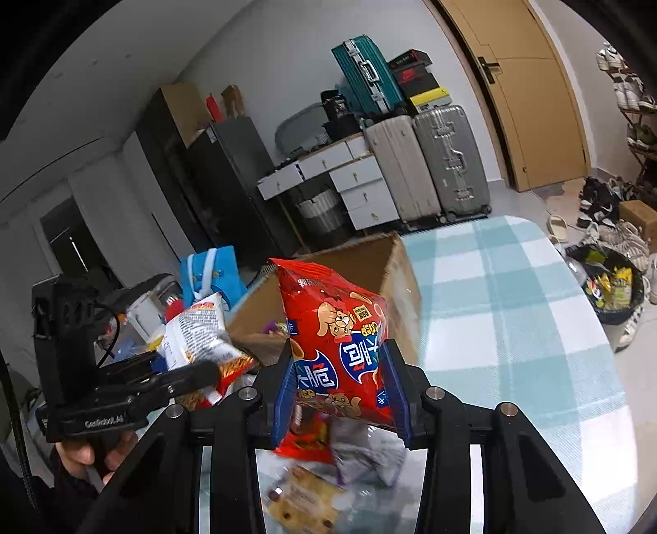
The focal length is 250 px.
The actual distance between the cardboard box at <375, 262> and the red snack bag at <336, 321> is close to 9 inches.
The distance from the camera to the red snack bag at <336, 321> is 4 inches.
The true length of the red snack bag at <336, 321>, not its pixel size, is 3 inches.
